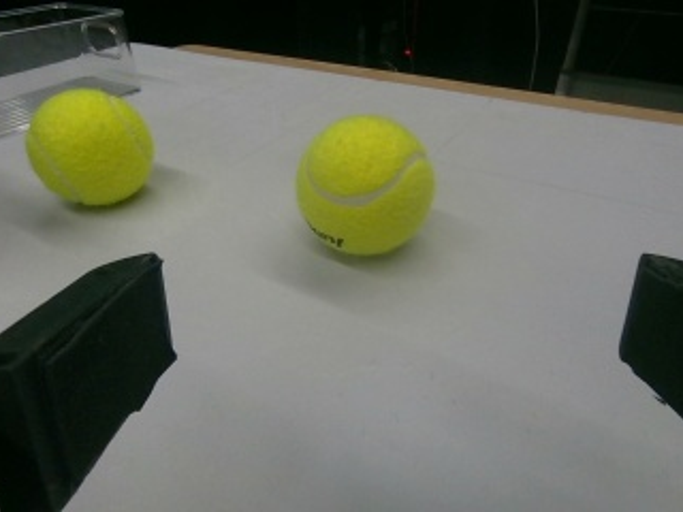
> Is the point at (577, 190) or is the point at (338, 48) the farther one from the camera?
The point at (338, 48).
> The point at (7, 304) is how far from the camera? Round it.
I'd say 22 centimeters.
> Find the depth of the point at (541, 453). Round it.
Roughly 15 centimeters.
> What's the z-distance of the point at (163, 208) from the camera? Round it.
The depth is 28 centimeters.
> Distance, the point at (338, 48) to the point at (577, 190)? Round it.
Estimated: 140 centimeters.
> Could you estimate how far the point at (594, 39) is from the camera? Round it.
141 centimeters or so.
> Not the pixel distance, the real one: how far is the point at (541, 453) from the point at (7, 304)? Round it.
It's about 23 centimeters.
